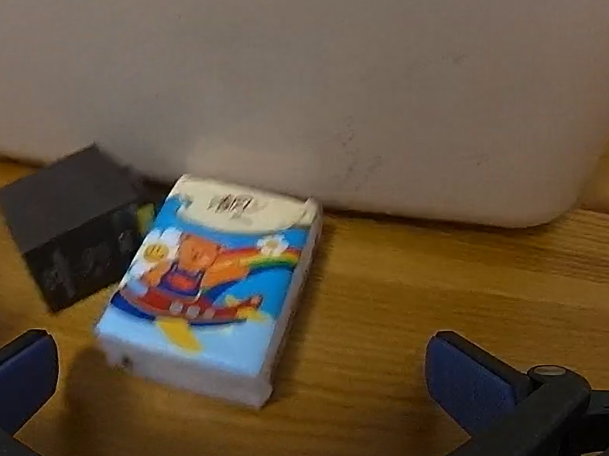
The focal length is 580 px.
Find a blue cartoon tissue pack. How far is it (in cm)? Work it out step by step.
Location: (200, 309)
Edges: (133, 260), (293, 308)
Size in pixels = √((293 - 133)² + (308 - 260)²) = 167 px
Real size ≈ 4.7 cm
Depth = focal length · real size / size in pixels = 580 · 4.7 / 167 = 16.3 cm
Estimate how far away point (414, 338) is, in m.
0.170
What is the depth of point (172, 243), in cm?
16.8
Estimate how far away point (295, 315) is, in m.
0.177
